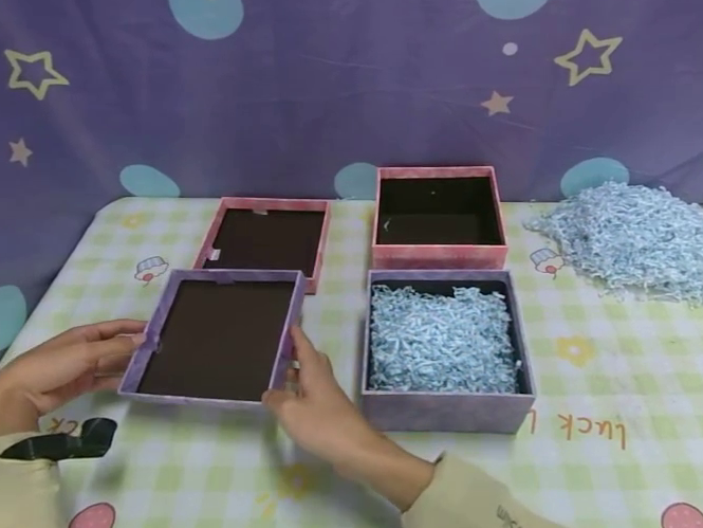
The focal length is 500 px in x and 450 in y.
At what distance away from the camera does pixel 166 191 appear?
0.729 metres

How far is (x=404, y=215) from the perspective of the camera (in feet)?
2.236

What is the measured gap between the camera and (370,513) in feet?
1.494

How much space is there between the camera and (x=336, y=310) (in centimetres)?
60.4

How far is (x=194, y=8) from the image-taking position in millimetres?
481

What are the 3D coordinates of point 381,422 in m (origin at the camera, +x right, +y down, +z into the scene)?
(0.028, 0.158, 0.467)

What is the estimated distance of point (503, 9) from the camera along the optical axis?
18.38 inches

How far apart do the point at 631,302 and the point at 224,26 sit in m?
0.561

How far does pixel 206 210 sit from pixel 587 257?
516 millimetres

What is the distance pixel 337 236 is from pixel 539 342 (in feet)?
0.966

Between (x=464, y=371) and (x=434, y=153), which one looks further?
(x=434, y=153)

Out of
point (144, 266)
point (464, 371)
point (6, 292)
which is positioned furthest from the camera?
point (144, 266)

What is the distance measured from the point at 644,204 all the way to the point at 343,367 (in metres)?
0.395

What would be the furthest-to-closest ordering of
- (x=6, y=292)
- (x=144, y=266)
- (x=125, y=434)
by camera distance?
(x=144, y=266), (x=6, y=292), (x=125, y=434)

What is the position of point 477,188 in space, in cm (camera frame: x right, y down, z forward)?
(16.4, -10.9, 64.6)

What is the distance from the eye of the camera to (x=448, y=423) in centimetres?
47.1

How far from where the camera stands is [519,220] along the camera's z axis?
2.215ft

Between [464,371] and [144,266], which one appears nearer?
[464,371]

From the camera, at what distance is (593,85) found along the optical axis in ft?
1.744

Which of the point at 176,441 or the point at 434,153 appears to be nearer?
the point at 176,441

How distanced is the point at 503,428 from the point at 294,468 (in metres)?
0.197

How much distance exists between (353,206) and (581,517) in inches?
18.40

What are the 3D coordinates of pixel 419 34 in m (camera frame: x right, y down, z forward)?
(0.072, -0.266, 0.505)
